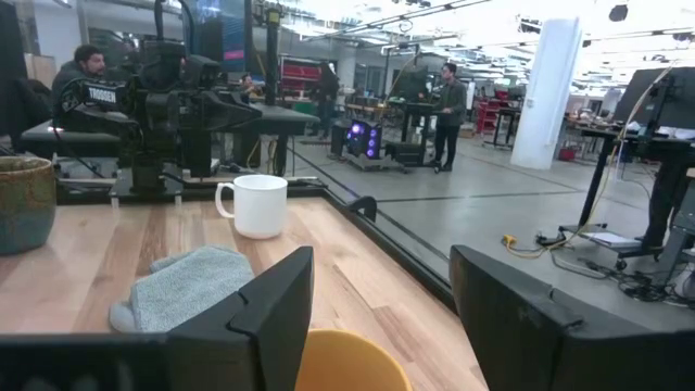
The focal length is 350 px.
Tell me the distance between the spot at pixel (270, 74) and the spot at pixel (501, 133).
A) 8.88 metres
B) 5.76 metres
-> B
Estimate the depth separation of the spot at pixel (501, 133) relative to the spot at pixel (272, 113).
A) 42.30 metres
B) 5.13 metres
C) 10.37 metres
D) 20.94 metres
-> B
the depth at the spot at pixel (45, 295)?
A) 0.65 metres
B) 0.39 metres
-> B
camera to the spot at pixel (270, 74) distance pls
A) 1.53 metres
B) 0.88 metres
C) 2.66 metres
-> A
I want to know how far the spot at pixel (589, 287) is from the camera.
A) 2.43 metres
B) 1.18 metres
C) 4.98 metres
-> A
